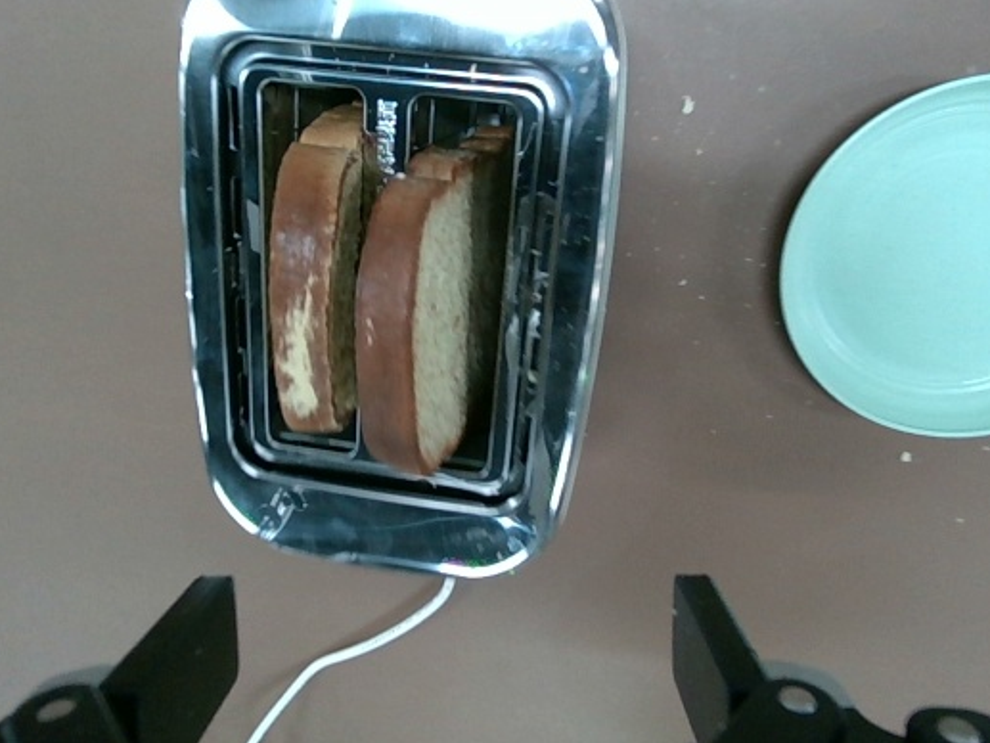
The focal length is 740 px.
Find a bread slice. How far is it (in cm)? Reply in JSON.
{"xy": [320, 179], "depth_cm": 22.2}
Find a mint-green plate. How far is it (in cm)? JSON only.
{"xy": [946, 274], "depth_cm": 40.7}
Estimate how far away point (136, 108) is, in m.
0.442
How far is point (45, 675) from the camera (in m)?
0.617
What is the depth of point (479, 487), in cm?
29.0
